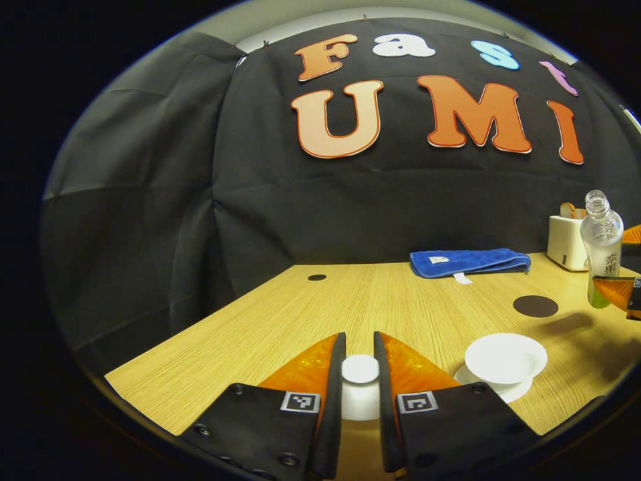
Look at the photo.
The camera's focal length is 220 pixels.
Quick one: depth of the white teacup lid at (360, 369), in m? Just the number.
0.095
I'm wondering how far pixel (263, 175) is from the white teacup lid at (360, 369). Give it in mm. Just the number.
700
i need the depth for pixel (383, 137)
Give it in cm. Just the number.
55.4
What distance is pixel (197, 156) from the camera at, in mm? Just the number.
573
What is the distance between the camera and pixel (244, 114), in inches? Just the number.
24.3
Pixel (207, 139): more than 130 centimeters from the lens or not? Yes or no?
No.
